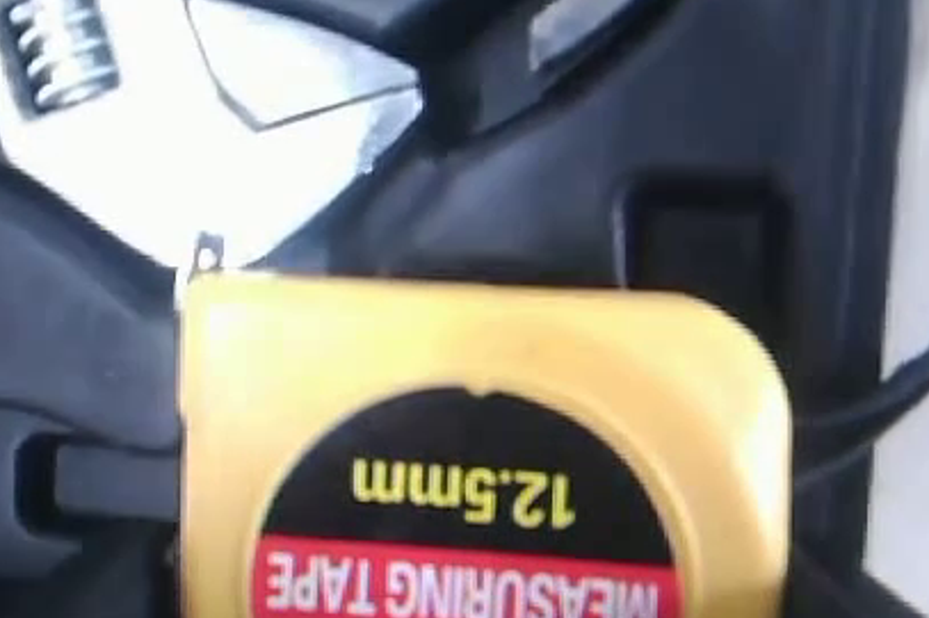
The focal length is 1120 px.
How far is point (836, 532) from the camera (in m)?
0.120
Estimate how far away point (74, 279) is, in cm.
14.9
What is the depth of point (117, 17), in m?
0.145
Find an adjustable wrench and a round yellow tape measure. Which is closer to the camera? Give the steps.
Adjustable wrench: pixel (156, 80), depth ≈ 14.5 cm
Round yellow tape measure: pixel (475, 571), depth ≈ 9.8 cm
Depths: 9.8 < 14.5
Closer: round yellow tape measure
